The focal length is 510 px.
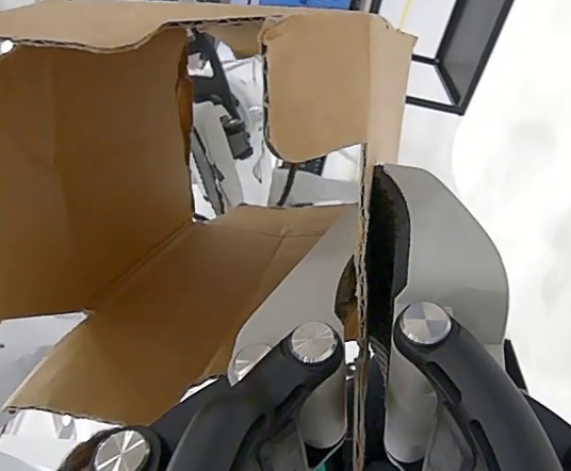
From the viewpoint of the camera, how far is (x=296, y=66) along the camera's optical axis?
103mm

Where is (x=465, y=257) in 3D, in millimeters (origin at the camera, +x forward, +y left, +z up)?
(101, -35, -5)

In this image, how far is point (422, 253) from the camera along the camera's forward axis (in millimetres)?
101

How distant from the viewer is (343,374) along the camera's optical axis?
9.0 cm

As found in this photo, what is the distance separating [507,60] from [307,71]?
518 mm

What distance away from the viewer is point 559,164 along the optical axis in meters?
0.408

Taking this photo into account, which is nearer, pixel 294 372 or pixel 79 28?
pixel 294 372

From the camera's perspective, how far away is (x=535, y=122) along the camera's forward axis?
0.455m

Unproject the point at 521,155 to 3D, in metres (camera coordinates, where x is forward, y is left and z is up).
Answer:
(0.481, -0.231, 0.080)

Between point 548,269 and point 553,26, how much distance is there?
233mm

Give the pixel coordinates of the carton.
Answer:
(86, 199)

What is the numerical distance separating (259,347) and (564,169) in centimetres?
39.5

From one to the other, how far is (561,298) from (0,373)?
0.527 m

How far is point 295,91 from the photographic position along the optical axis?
0.104 m

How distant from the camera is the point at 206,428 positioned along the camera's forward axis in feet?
0.257

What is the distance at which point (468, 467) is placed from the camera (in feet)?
0.244
